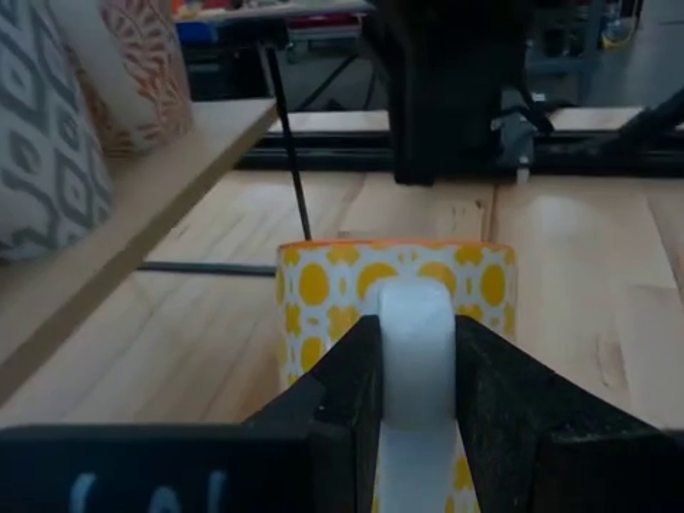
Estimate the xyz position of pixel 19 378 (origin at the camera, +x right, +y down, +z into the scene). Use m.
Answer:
(-0.102, 0.039, 0.153)

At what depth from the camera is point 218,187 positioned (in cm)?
56.6

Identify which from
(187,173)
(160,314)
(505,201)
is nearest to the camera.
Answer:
(187,173)

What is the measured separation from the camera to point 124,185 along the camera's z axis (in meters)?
0.24

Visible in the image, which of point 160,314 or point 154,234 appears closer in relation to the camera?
point 154,234

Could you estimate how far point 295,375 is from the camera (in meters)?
0.13

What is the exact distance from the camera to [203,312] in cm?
38.2

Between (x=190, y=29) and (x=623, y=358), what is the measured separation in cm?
317.1

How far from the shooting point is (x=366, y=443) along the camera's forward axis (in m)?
0.07

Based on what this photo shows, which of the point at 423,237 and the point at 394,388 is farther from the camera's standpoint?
the point at 423,237

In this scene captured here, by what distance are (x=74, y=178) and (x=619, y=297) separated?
340 mm

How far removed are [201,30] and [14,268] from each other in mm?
3163

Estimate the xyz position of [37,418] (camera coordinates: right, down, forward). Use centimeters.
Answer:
(-20.2, 10.8, 32.2)

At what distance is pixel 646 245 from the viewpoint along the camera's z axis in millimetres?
358

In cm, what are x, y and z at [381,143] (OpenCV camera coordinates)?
(4.9, -13.8, 56.2)

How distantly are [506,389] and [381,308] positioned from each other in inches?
1.45

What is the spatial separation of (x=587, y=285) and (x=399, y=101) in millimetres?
215

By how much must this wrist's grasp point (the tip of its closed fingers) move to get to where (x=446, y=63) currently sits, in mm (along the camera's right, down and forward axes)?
(23, -98, 75)

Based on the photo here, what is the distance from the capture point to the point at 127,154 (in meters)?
0.28

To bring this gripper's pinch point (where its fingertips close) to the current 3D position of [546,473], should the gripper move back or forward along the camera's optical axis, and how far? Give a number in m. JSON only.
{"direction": "back", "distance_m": 0.052}

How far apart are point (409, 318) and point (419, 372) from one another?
0.01 metres

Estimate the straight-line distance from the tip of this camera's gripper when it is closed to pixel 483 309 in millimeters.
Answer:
25

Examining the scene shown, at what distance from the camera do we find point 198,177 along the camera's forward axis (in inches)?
9.48

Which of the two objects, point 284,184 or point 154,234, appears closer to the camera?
point 154,234

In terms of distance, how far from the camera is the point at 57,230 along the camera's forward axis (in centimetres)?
19.6

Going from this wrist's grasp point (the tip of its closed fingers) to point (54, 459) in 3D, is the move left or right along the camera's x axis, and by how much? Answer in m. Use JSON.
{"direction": "left", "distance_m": 0.040}

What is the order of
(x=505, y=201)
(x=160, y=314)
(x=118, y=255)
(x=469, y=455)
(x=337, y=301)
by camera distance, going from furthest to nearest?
(x=505, y=201) > (x=160, y=314) > (x=118, y=255) > (x=337, y=301) > (x=469, y=455)
